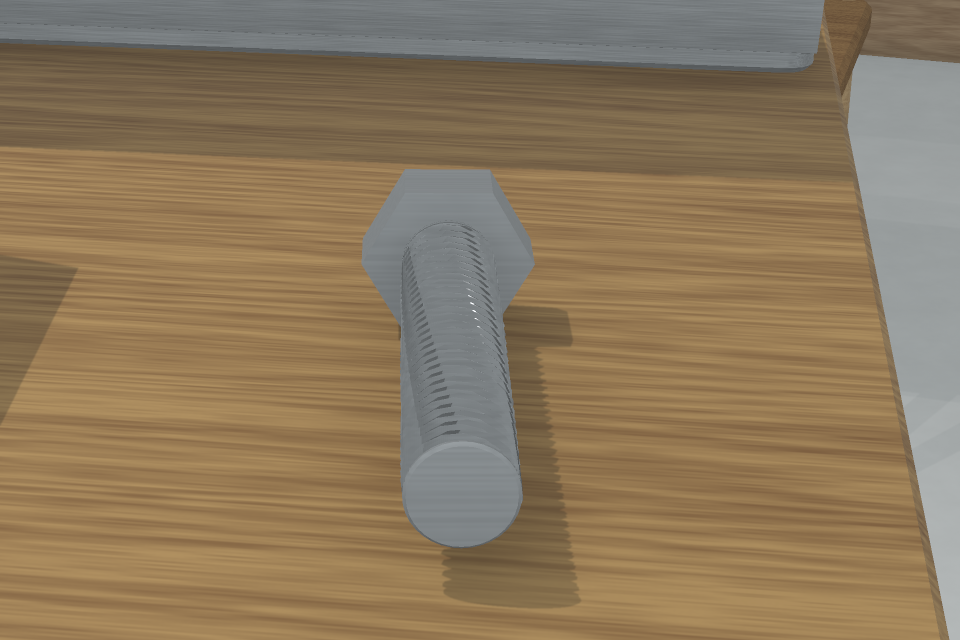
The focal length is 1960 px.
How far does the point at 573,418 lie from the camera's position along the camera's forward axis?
37.6 cm

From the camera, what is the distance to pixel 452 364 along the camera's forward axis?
0.338 meters

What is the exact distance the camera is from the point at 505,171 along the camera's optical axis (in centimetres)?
51.3

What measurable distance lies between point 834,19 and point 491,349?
1728mm

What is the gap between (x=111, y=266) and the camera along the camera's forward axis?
17.53 inches

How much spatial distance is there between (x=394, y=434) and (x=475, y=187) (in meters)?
0.063

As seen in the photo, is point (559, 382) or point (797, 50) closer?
point (559, 382)

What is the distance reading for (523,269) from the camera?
0.408 m

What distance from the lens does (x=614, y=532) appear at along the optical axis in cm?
33.4

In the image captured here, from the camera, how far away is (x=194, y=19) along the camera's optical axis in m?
0.611

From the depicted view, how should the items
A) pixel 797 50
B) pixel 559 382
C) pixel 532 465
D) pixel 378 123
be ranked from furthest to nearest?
pixel 797 50 > pixel 378 123 > pixel 559 382 > pixel 532 465

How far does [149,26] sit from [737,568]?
0.352 m

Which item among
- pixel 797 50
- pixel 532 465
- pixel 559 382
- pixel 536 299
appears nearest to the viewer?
pixel 532 465

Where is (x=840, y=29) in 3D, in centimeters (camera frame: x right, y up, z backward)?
(36.3, 29.2, -197.0)

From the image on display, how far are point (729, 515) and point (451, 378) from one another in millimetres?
55

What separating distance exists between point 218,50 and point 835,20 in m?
1.472

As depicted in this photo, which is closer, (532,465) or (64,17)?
(532,465)

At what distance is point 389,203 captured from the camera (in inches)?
16.19

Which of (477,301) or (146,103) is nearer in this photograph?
(477,301)

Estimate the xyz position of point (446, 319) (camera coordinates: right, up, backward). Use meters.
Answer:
(-0.006, 0.000, -0.356)

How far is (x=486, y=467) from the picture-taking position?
310mm

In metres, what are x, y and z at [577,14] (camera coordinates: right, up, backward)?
(0.030, 0.093, -0.597)

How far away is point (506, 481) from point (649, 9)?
31.0 centimetres
